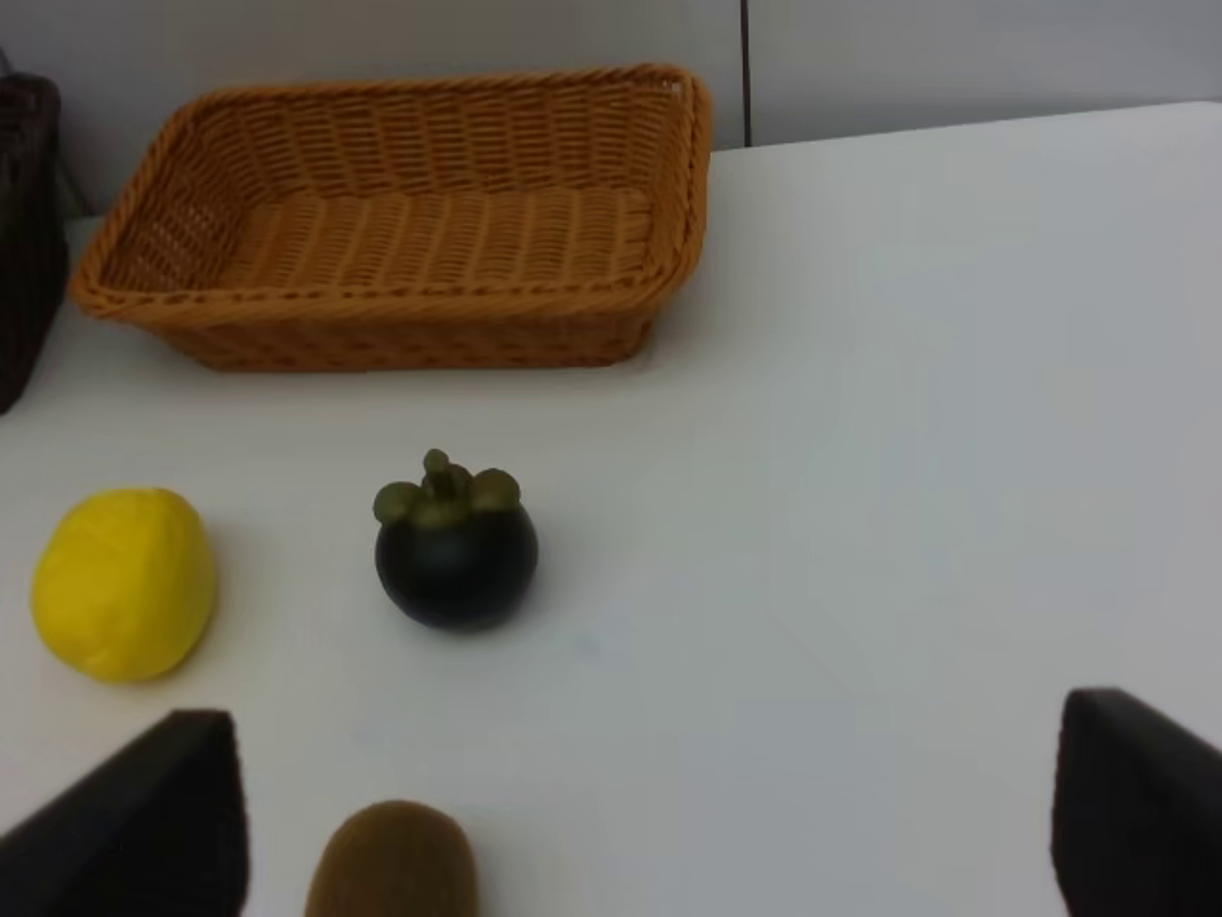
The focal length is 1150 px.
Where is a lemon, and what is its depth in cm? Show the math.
Position in the image: (125, 577)
Edges: (124, 490), (124, 681)
Apparent size = 681 - 490 = 191 px
Real size ≈ 7.3 cm
Depth = focal length × real size / apparent size = 1150 × 7.3 / 191 = 44.0 cm
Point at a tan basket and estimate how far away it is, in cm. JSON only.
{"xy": [478, 220], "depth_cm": 65.0}
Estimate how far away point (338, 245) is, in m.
0.649
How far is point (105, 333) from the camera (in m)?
0.619
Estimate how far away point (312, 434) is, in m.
0.548
